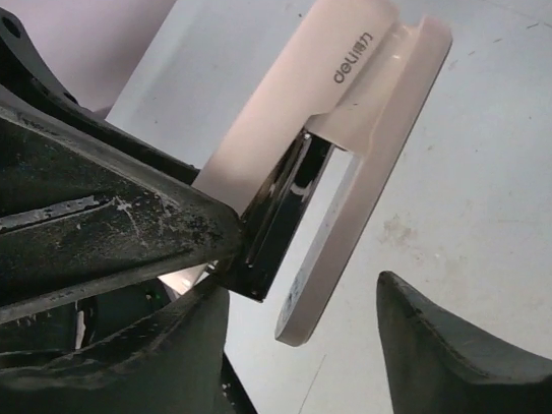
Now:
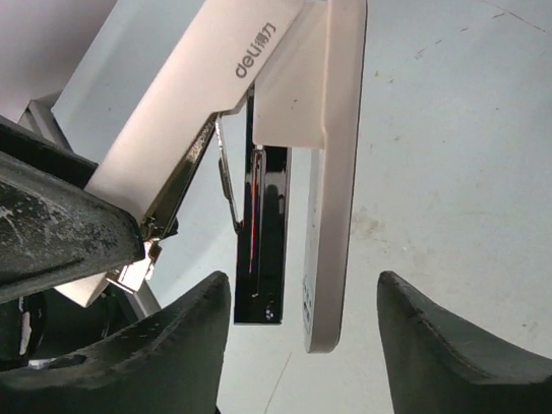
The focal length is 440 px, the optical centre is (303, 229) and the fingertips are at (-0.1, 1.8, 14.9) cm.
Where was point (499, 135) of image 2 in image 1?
[532, 144]
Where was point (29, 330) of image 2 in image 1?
[84, 327]
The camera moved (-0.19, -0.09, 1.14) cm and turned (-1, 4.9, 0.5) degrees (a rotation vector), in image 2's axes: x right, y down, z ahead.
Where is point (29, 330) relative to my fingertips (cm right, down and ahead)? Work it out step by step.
Same point in image 1: (84, 327)
Lens distortion: small
Corrected for the turn = (84, 327) rotated by (1, -4.9, -0.5) degrees = (37, 326)
Shift in x = 37 − 29 = 8 px, too small to triangulate
Depth ≈ 30.9 cm
Right of the camera ≈ -19.5 cm
Down from the camera ≈ 7.2 cm
Offset = (right, down, depth) − fingertips = (-19.5, 7.2, 30.9) − (-0.1, 1.8, 14.9) = (-19.4, 5.4, 16.0) cm
Between the fingers? no
